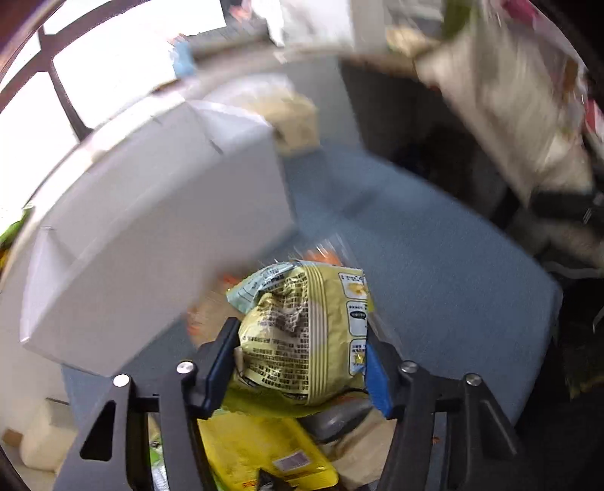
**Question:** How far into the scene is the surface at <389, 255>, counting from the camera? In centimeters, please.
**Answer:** 21.8 cm

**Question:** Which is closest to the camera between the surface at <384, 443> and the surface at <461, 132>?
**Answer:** the surface at <384, 443>

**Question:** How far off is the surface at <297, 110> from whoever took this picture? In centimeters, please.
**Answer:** 27.6 cm

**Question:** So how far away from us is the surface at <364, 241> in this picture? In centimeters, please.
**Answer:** 23.1 cm

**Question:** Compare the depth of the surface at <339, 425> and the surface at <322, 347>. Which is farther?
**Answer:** the surface at <339, 425>

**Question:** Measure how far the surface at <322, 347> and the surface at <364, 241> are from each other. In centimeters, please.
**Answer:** 15.6 cm

